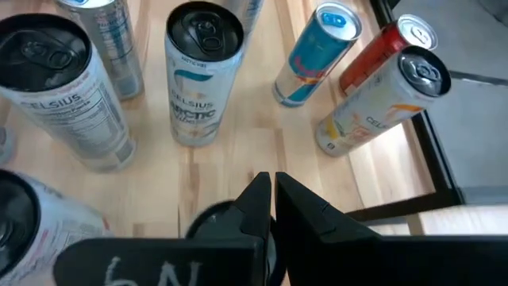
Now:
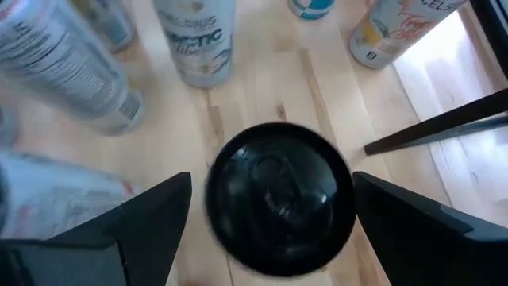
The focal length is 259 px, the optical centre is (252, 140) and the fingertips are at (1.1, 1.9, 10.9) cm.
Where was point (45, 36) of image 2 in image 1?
[87, 102]
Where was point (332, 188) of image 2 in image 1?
[273, 261]
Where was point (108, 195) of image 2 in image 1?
[93, 229]
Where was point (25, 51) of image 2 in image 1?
[70, 110]
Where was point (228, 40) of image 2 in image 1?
[219, 116]
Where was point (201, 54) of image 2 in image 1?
[195, 124]
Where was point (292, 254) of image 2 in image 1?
out of view
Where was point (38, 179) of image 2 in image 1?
[58, 211]
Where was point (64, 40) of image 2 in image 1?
[97, 105]
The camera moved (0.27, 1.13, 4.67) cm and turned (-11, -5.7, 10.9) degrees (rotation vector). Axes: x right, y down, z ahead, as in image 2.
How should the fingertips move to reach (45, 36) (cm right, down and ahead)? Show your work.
Same point in image 1: (87, 102)
Lens distortion: small
Corrected for the turn = (87, 102) rotated by (11, 5.7, -10.9) degrees = (108, 83)
Shift in x = 108 - 45 = 63 px
Pixels from centre = 108 - 252 = -144 px
Depth = (focal length · move right - pixels from centre · move ahead) / shift = (259 · 0.27 - (-144) · 4.67) / 63 = (69.93 - (-672.48)) / 63 = 742.41 / 63 = 11.8 cm
Right of the camera = (x - centre x) · depth / focal length = (45 - 252) · 11.8 / 259 = -9.4 cm
Down from the camera = (y - centre y) · depth / focal length = (36 - 140) · 11.8 / 259 = -4.7 cm
Offset = (right, down, depth) - fingertips = (-9.4, -4.7, 11.8) - (1.1, 1.9, 10.9) = (-10.5, -6.6, 0.9) cm
Is that point where the fingertips would close? no
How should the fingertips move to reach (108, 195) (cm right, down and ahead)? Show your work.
Same point in image 1: (93, 229)
Lens distortion: small
Corrected for the turn = (93, 229) rotated by (11, 5.7, -10.9) degrees = (146, 196)
Shift in x = 146 - 108 = 38 px
Pixels from centre = 146 - 252 = -106 px
Depth = (focal length · move right - pixels from centre · move ahead) / shift = (259 · 0.27 - (-106) · 4.67) / 38 = (69.93 - (-495.02)) / 38 = 564.95 / 38 = 14.9 cm
Right of the camera = (x - centre x) · depth / focal length = (108 - 252) · 14.9 / 259 = -8.3 cm
Down from the camera = (y - centre y) · depth / focal length = (195 - 140) · 14.9 / 259 = 3.2 cm
Offset = (right, down, depth) - fingertips = (-8.3, 3.2, 14.9) - (1.1, 1.9, 10.9) = (-9.4, 1.3, 4.0) cm
Is that point where the fingertips would close? no
